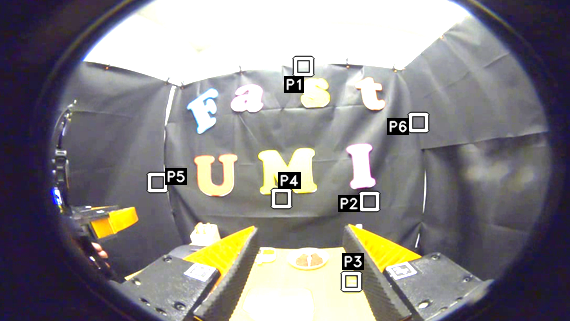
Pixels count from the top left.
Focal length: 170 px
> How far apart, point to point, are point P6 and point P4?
I get 1145 millimetres.
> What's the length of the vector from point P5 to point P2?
About 1419 millimetres.
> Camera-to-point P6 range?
Roughly 906 millimetres from the viewpoint.
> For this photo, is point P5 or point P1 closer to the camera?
Point P5, by the look of it.
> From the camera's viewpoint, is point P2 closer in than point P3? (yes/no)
no
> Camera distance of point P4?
Around 1041 millimetres.
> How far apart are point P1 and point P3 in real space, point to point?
It comes to 1512 millimetres.
